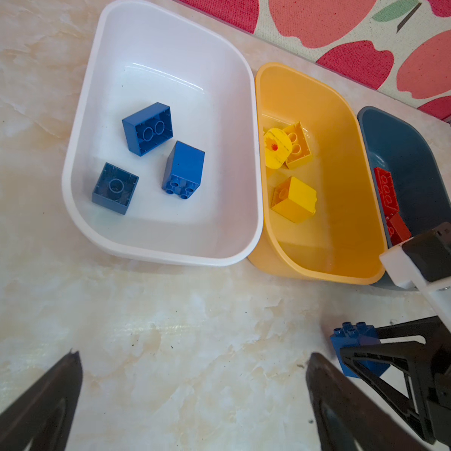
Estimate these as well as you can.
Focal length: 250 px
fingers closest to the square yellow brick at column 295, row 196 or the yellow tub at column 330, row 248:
square yellow brick
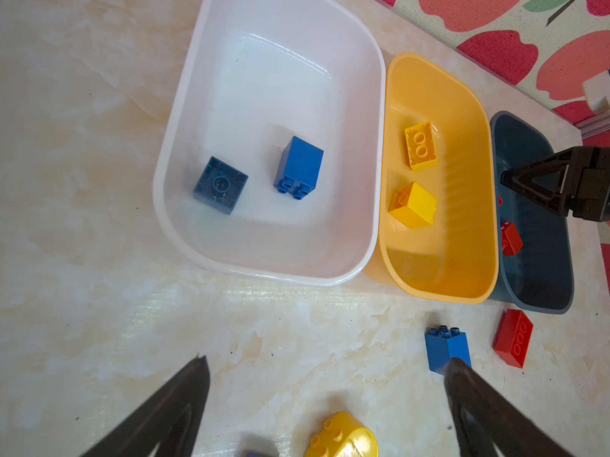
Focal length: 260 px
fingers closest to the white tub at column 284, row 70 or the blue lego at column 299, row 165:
blue lego
